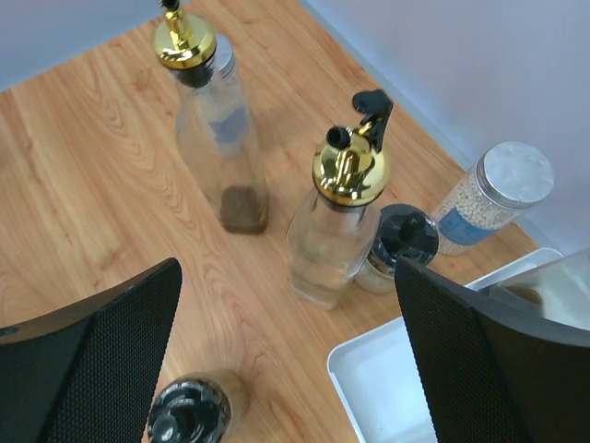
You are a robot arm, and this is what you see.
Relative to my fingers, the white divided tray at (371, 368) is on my right.
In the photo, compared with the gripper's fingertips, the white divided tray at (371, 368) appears lower.
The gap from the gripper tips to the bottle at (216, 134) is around 13 centimeters.
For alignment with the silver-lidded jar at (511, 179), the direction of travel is right.
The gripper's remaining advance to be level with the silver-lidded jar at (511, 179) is 13 centimeters.
